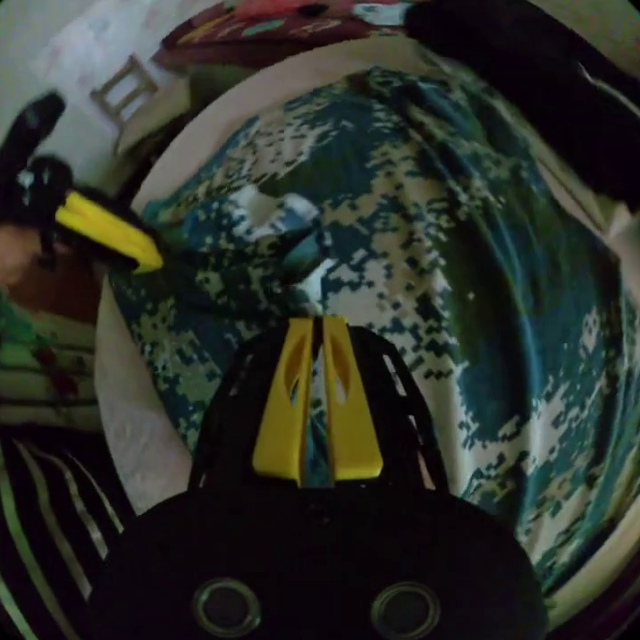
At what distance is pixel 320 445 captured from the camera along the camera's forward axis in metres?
0.193

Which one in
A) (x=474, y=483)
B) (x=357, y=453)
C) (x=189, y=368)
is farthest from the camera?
(x=189, y=368)

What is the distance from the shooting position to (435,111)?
0.216 m

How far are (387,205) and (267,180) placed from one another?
0.133 m

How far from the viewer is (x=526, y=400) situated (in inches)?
6.52

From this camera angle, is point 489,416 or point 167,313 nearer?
point 489,416

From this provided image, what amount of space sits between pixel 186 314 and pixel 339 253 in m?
0.163

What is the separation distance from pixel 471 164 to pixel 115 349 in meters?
0.465

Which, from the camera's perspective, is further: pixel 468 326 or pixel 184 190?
pixel 184 190

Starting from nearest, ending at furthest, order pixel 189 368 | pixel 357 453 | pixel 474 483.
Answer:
1. pixel 357 453
2. pixel 474 483
3. pixel 189 368

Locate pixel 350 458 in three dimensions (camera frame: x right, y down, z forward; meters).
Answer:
(0.008, 0.037, 0.061)

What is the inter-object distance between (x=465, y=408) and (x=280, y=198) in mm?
263

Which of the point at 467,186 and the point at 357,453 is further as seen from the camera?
the point at 467,186

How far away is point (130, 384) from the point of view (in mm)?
240

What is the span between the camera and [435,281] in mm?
195

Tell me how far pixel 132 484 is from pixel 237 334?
0.248 meters

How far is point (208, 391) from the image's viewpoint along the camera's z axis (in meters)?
0.218

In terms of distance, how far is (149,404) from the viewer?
0.232 m

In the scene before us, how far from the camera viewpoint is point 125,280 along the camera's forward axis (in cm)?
25.4

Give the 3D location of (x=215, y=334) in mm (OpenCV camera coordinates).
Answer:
(-98, 14, 224)

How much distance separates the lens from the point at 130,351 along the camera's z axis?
24.8 centimetres

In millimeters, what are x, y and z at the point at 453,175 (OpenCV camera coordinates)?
(134, -145, 207)

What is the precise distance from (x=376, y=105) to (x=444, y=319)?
27.6 cm
